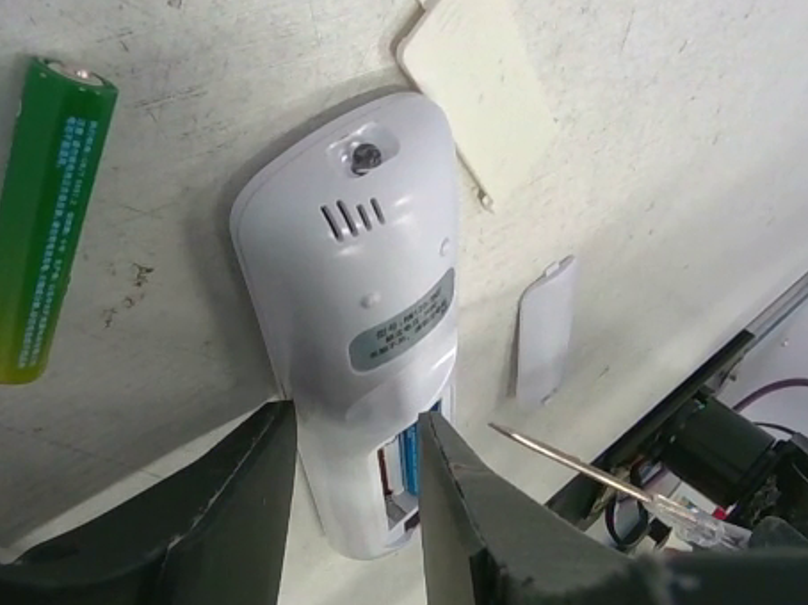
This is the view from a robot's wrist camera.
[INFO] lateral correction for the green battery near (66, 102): left
